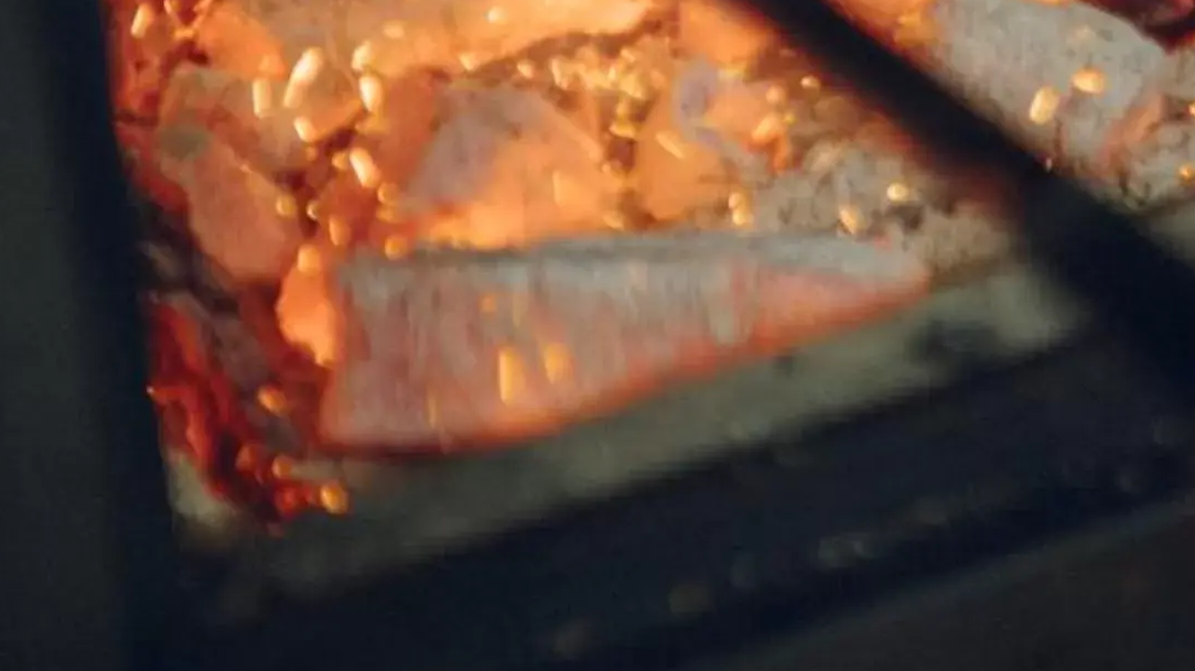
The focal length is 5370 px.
| measured depth of the burning charcoal at column 576, row 329 (cm) | 107.4 |
| the burning charcoal at column 576, row 329 max extent (cm) | 12.0 |
